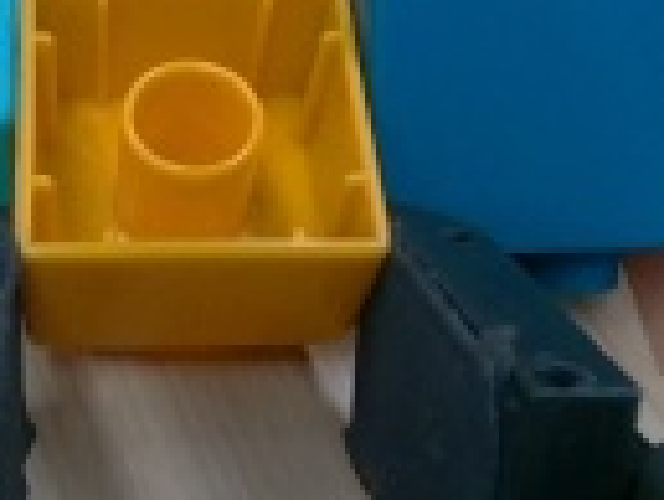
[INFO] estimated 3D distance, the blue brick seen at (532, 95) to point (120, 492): 5.2 centimeters.
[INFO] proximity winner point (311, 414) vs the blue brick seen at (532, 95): The blue brick seen at (532, 95).
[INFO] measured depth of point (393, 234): 8.7 centimeters.
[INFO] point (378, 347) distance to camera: 8.9 centimeters.
